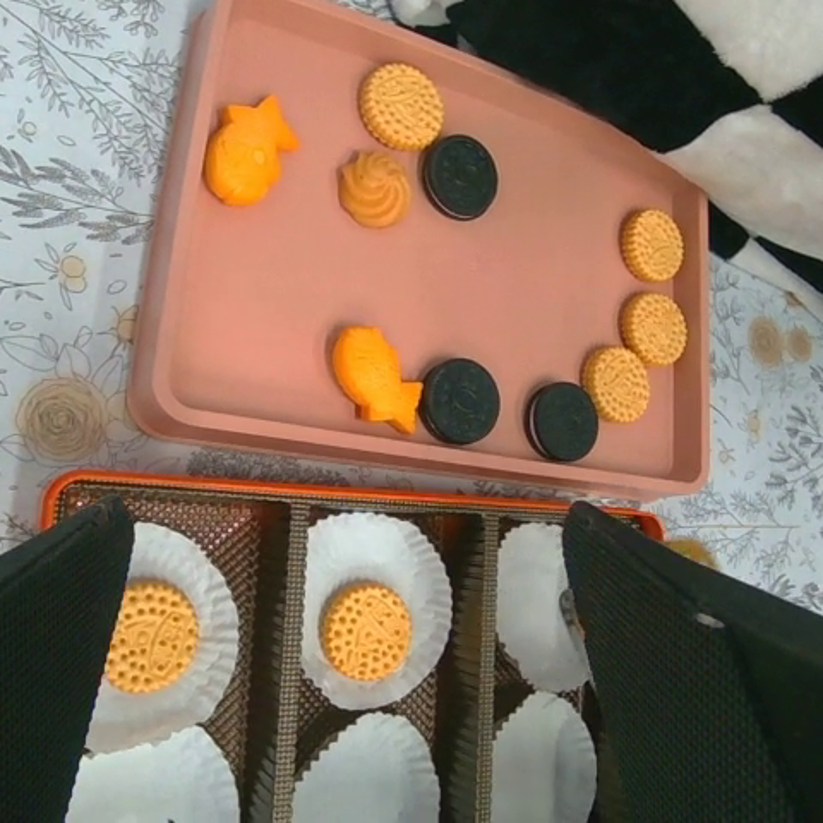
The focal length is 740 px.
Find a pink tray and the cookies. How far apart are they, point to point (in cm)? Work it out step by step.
Pink tray: at (264, 326), depth ~ 36.4 cm
Cookies: at (400, 105), depth ~ 39.8 cm
Gap across the image ~ 14.2 cm
Depth gap = 39.8 - 36.4 = 3.4 cm
Total distance = sqrt(gap across the image**2 + depth gap**2) = sqrt(14.2**2 + 3.4**2) = 14.6 cm
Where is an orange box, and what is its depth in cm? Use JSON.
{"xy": [175, 484], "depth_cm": 29.4}
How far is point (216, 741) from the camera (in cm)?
34.0
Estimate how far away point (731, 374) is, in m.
0.533
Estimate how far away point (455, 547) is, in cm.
38.9
